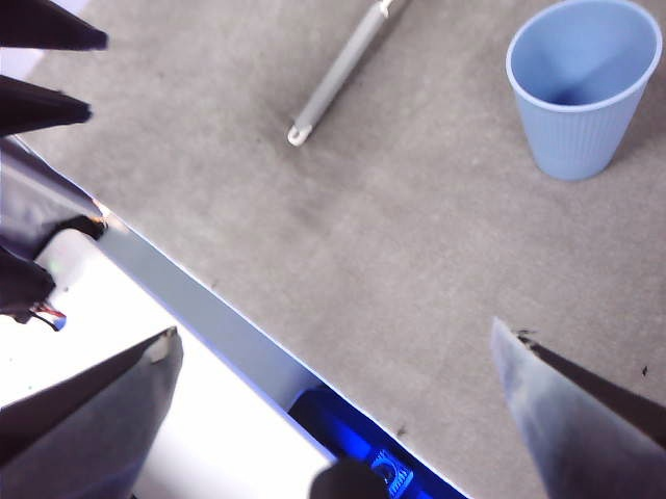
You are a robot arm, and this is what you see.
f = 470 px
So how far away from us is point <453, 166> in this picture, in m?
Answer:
Estimated at 0.395m.
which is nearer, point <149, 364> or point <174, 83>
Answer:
Point <149, 364> is closer.
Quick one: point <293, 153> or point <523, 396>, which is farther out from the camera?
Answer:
Point <293, 153> is the more distant one.
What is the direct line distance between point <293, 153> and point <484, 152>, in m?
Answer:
Close to 0.182m.
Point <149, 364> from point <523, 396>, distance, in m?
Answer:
About 0.073m apart.
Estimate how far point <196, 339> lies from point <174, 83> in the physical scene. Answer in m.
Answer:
~0.325m
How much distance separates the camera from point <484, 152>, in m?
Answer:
0.390m.
